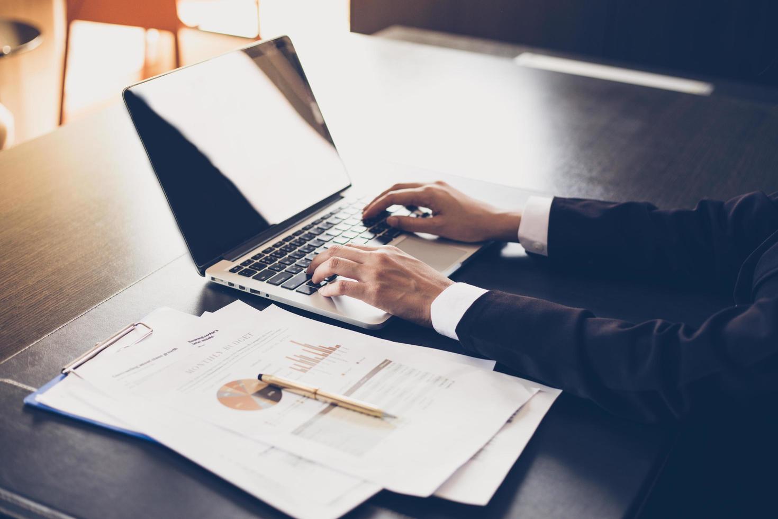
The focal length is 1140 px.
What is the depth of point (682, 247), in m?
1.20
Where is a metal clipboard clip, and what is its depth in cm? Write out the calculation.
Location: (107, 345)
Edges: (62, 369), (147, 324)
Apparent size = √((147 - 62)² + (369 - 324)²) = 96 px
Physical size ≈ 8.5 cm
Distance from the camera = focal length · physical size / apparent size = 1140 · 8.5 / 96 = 100.9 cm
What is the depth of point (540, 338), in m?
1.00
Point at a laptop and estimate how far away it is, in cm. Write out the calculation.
Location: (263, 180)
Edges: (163, 74), (387, 316)
Apparent size = √((387 - 163)² + (316 - 74)²) = 330 px
Physical size ≈ 35.3 cm
Distance from the camera = focal length · physical size / apparent size = 1140 · 35.3 / 330 = 121.9 cm
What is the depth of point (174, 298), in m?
1.12
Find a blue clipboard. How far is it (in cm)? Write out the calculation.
Location: (75, 364)
Edges: (54, 412), (147, 325)
Apparent size = √((147 - 54)² + (412 - 325)²) = 127 px
Physical size ≈ 11.1 cm
Distance from the camera = focal length · physical size / apparent size = 1140 · 11.1 / 127 = 99.6 cm
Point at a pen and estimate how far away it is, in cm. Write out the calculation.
Location: (324, 395)
Edges: (256, 375), (395, 417)
Apparent size = √((395 - 256)² + (417 - 375)²) = 145 px
Physical size ≈ 12.0 cm
Distance from the camera = focal length · physical size / apparent size = 1140 · 12.0 / 145 = 94.3 cm
